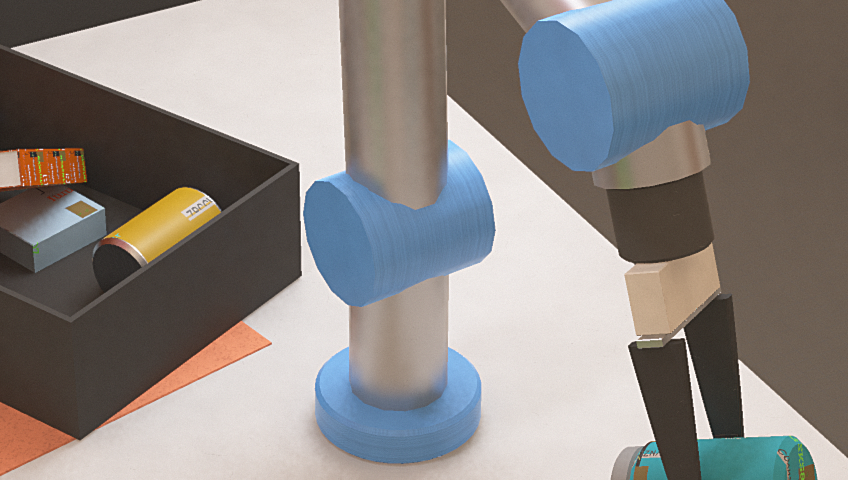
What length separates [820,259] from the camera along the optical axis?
11.802 feet

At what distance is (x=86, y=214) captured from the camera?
247.2 centimetres

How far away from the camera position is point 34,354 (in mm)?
2231

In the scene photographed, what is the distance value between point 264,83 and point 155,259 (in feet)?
1.701

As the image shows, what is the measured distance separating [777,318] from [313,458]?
4.478ft

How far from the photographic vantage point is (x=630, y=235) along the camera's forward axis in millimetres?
1837

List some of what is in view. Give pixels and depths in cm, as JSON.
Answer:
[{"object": "box", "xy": [48, 225], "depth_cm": 245.6}]

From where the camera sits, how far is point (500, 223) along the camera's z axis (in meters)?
2.531

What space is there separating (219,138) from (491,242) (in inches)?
14.06

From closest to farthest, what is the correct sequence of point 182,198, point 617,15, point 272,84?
point 617,15 < point 182,198 < point 272,84

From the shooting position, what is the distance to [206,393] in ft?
7.571

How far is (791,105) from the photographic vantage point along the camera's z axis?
12.891 feet

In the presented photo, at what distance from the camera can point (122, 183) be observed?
253.5 cm

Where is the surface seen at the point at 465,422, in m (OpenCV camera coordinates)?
(0.034, 0.150, 2.236)

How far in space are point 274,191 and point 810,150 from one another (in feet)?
5.282

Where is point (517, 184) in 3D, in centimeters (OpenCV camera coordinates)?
(8.9, -5.3, 258.8)

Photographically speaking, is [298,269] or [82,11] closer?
[298,269]

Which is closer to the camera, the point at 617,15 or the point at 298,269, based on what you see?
the point at 617,15
